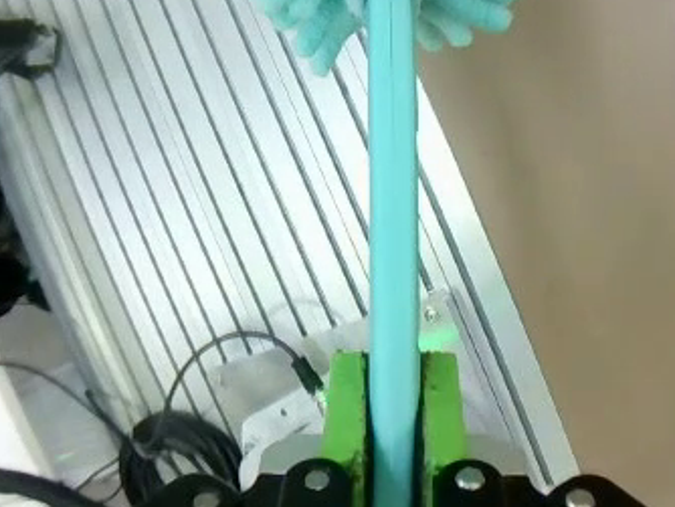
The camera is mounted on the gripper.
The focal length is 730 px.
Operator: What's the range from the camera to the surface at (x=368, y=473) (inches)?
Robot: ~5.0 inches
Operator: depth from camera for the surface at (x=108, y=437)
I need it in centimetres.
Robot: ~73.6 centimetres
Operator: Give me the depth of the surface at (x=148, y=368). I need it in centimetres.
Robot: ~69.1 centimetres
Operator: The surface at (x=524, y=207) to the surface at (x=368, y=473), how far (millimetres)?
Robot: ~253 millimetres
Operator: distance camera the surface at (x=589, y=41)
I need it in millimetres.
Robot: ~319 millimetres
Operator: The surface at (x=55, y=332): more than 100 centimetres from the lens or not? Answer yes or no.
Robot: No
